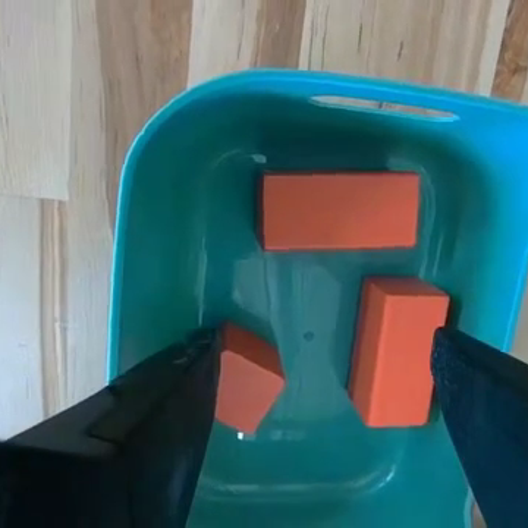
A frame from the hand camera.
### The orange block at (x=349, y=210) — how wide is it in reality?
roughly 0.029 m

### I want to know how far the orange block at (x=349, y=210) is from the camera.
roughly 0.182 m

### From end to end, how long is the orange block at (x=349, y=210)?
roughly 0.060 m

